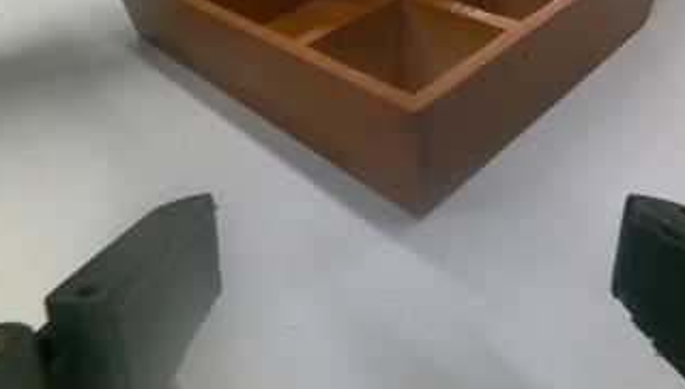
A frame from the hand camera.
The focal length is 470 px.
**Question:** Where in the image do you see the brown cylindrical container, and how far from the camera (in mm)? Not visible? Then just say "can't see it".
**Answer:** can't see it

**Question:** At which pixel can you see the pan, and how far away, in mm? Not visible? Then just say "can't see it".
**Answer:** can't see it

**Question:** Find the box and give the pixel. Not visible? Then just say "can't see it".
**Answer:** <348, 130>

